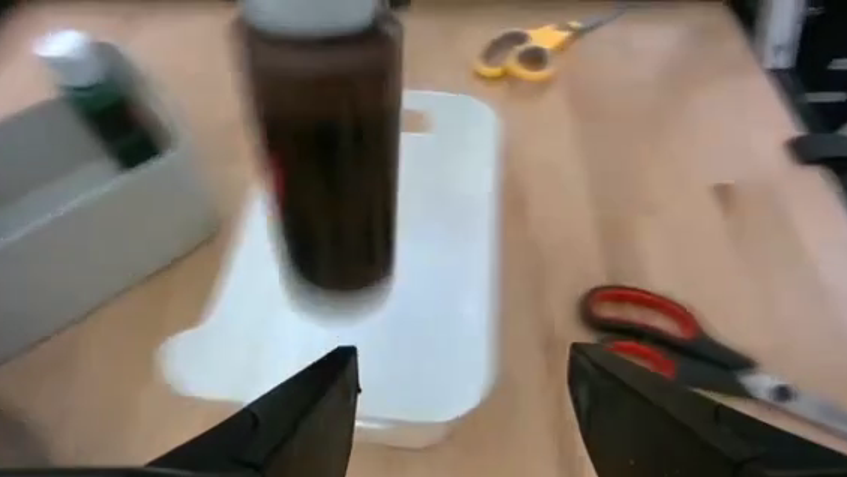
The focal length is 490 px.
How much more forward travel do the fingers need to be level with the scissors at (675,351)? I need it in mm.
153 mm
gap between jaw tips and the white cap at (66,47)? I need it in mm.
307 mm
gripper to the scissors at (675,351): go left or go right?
Right
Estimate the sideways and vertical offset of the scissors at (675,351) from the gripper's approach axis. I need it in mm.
141 mm right, then 83 mm down
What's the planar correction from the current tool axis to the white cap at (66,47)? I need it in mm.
211 mm left, then 84 mm up
